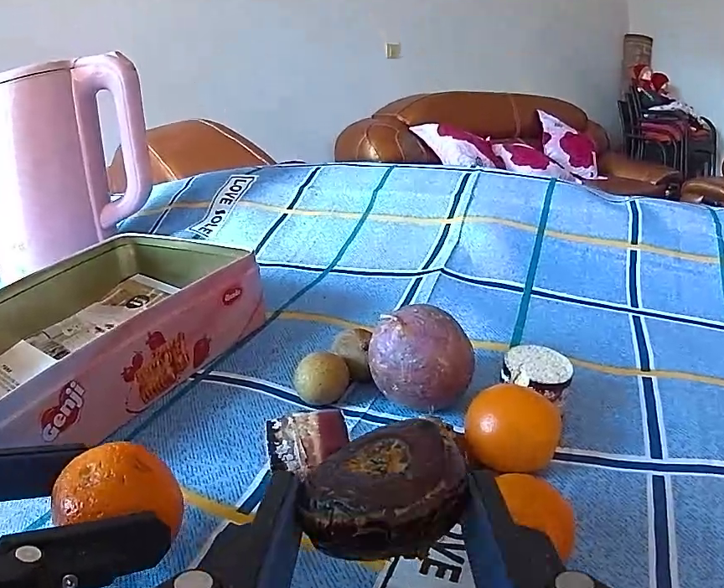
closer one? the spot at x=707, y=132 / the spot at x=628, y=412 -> The spot at x=628, y=412.
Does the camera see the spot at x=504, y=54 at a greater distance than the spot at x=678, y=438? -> Yes.
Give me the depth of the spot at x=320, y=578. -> 5.9 in.
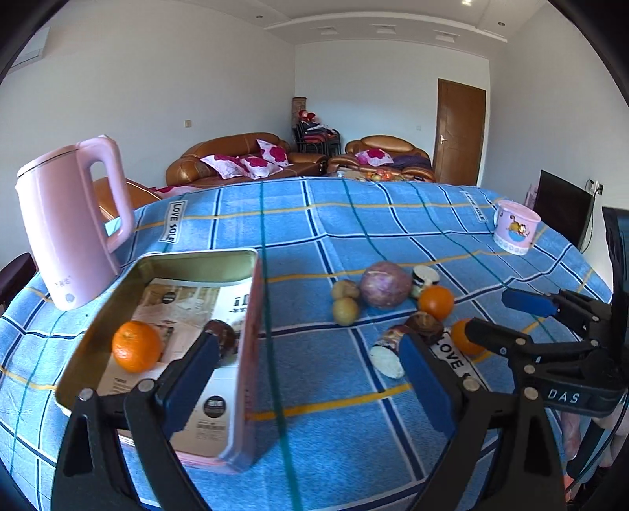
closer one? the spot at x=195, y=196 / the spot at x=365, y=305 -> The spot at x=365, y=305.
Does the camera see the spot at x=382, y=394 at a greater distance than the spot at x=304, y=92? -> No.
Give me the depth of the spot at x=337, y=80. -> 130.1 in.
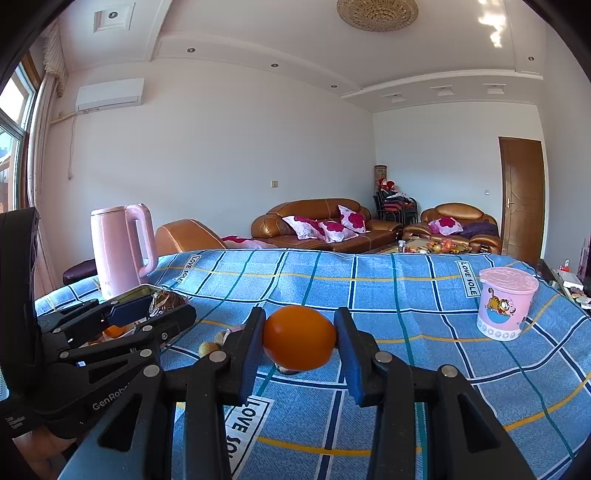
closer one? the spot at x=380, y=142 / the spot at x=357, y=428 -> The spot at x=357, y=428.
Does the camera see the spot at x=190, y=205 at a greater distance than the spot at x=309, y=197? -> No.
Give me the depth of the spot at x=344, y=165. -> 144.4 in.
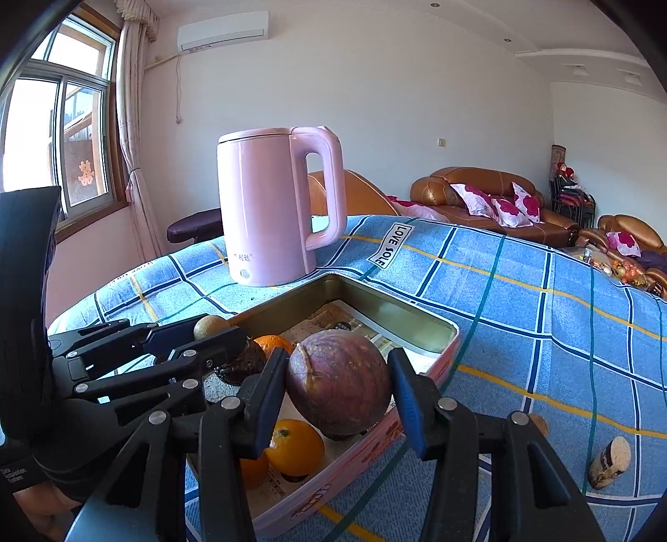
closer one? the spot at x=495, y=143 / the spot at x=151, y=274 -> The spot at x=151, y=274.
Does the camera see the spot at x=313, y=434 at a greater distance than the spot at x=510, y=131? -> No.
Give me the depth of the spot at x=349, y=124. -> 77.0 in.
